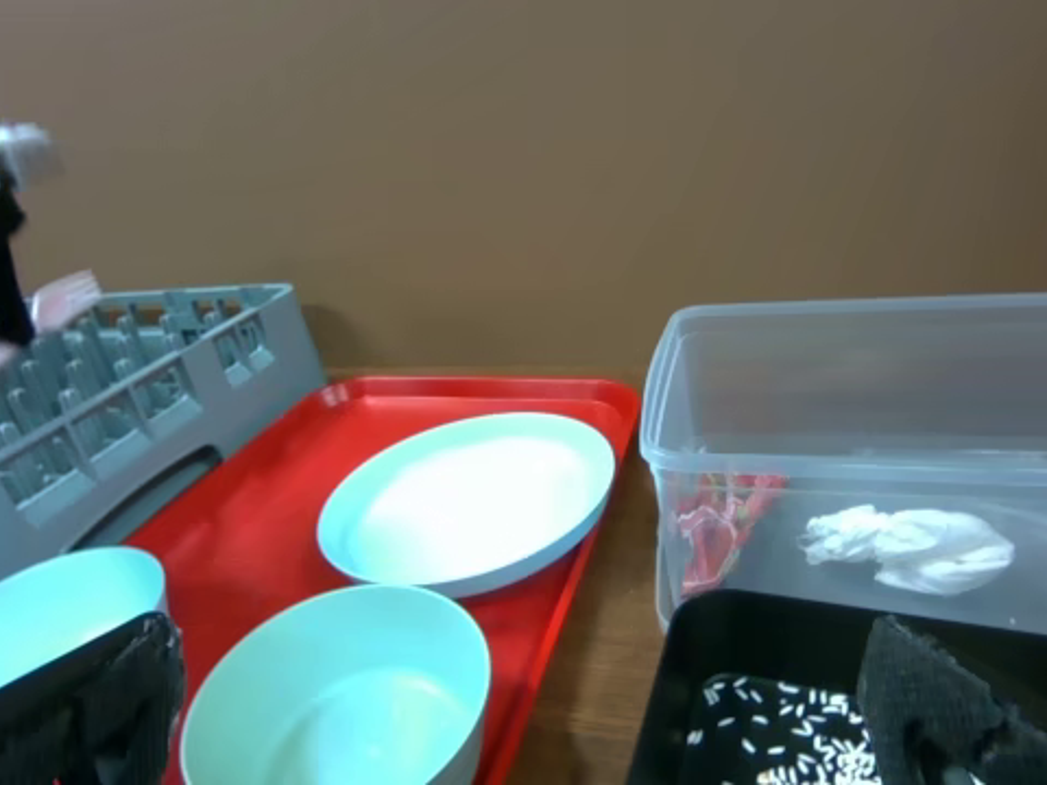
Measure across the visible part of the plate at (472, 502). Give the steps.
Actual size ≈ 18.5 cm
Edge pixels: (319, 544), (613, 471)
Size in pixels = √((613 - 319)² + (544 - 471)²) = 303 px
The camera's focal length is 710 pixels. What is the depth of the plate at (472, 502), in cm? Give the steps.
Depth = focal length · actual size / size in pixels = 710 · 18.5 / 303 = 43.3 cm
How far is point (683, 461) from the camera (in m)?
0.294
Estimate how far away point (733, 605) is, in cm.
29.9
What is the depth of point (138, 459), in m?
0.478
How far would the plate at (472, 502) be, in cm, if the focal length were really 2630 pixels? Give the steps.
Depth = focal length · actual size / size in pixels = 2630 · 18.5 / 303 = 160.6 cm
